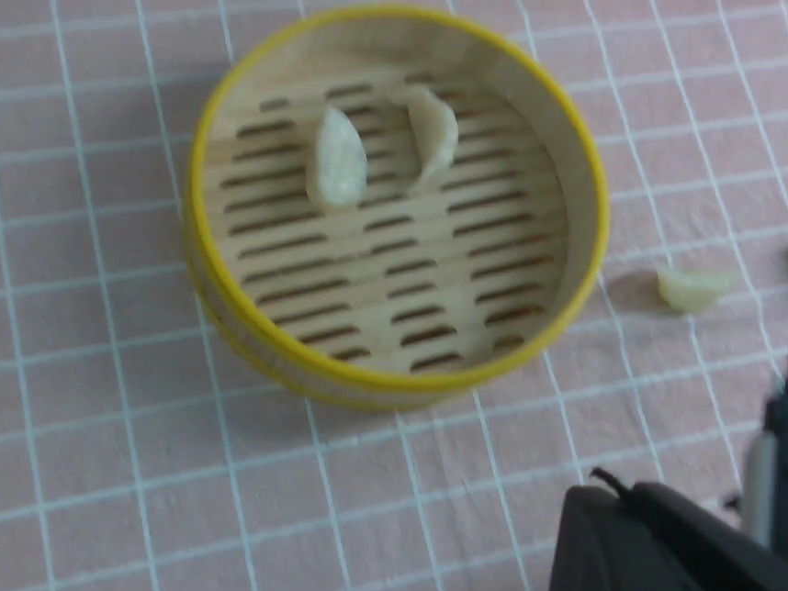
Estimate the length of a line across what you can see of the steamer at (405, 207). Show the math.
Real size: about 22.2 cm
Opposite edges: (184, 207), (608, 207)
Apparent size = 608 - 184 = 424 px
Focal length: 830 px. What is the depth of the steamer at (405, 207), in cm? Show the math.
Distance from the camera = focal length * real size / apparent size = 830 * 22.2 / 424 = 43.5 cm
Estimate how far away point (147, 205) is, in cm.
47.1
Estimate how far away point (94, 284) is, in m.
0.45
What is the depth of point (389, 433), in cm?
46.2
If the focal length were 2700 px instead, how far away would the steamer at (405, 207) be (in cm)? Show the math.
Distance from the camera = focal length * real size / apparent size = 2700 * 22.2 / 424 = 141.4 cm
